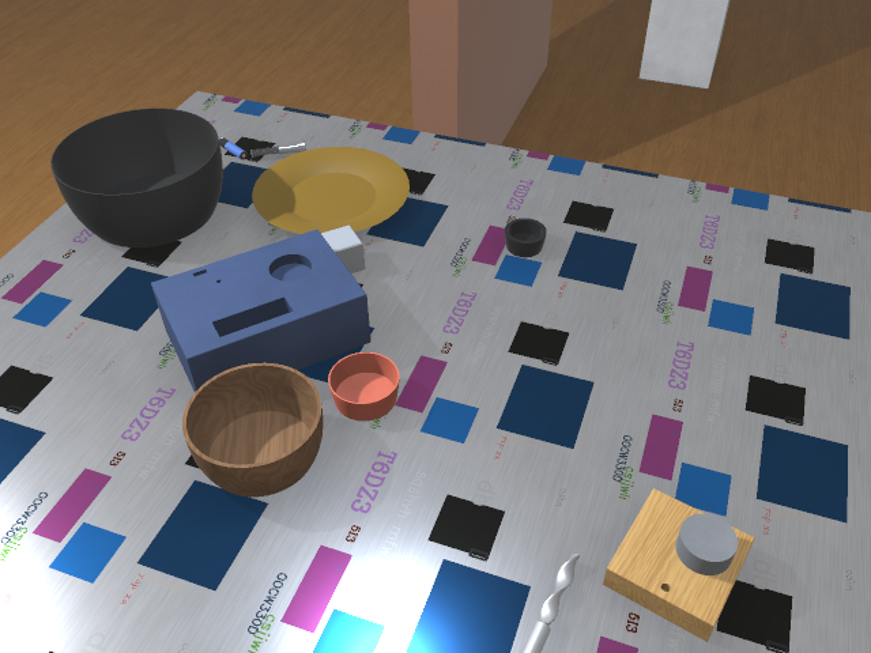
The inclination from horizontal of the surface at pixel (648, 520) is 0°.
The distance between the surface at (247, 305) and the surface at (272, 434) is 0.111 meters.
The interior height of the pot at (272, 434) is 0.045 meters.
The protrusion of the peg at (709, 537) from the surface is 0.017 meters.
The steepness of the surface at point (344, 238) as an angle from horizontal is 0°.
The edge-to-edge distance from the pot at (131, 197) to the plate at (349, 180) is 0.032 meters.
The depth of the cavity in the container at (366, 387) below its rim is 0.021 meters.
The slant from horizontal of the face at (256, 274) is 0°.
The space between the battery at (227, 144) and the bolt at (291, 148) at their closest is 0.005 meters.
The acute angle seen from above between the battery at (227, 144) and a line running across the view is 46°.
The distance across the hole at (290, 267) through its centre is 0.037 meters.
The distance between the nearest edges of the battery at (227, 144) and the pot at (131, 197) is 0.049 meters.
